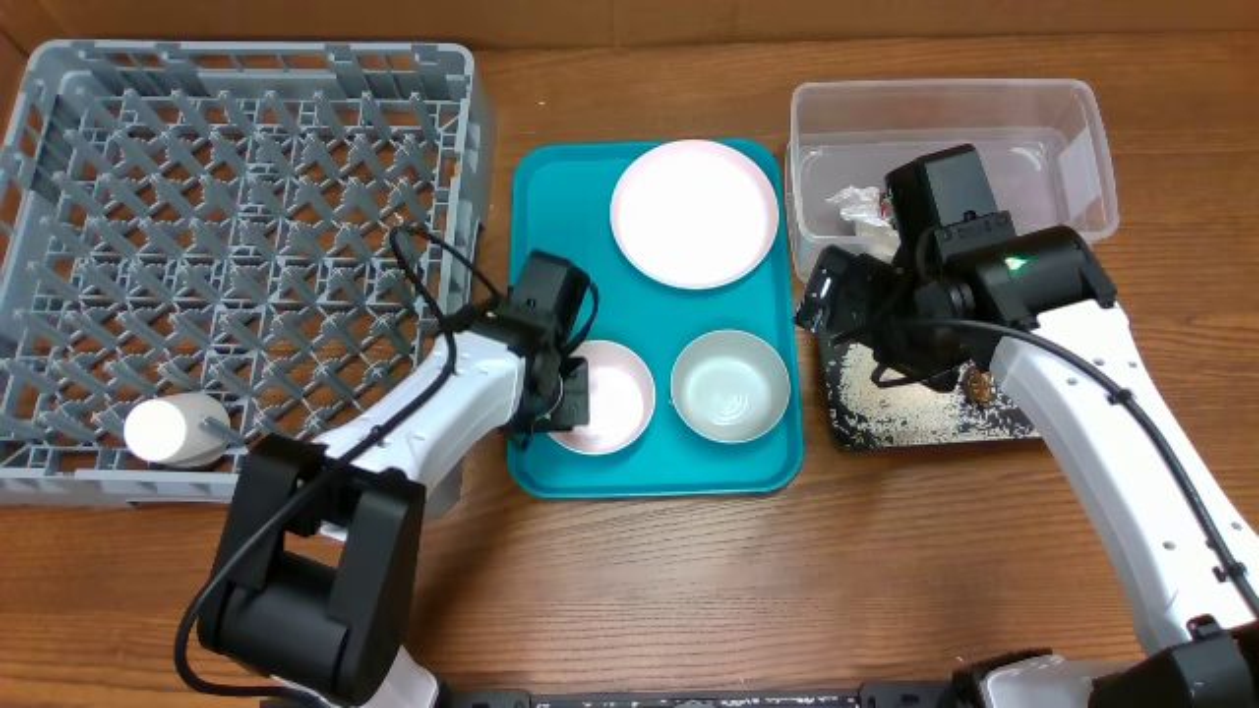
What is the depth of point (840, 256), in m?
0.703
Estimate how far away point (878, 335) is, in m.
0.674
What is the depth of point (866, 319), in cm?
68.1
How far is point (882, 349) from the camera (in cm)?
68.1
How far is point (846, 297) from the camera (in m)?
0.679
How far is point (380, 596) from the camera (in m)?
0.448
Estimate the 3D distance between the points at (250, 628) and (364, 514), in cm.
8.5
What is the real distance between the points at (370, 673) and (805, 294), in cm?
41.4
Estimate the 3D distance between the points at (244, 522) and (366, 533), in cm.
6.6
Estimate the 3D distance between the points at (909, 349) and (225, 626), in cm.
47.9
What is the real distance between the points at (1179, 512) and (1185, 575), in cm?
3.1
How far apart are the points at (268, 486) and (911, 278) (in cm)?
44.4
